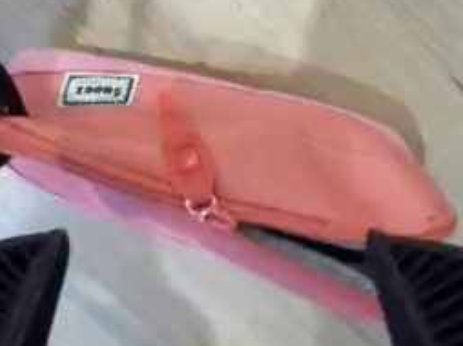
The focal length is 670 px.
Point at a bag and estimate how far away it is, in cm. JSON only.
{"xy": [190, 153], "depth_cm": 27.2}
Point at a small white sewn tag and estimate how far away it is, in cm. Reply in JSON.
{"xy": [88, 88], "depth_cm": 31.2}
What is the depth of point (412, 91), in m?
0.334
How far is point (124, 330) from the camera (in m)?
0.415
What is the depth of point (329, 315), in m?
0.391
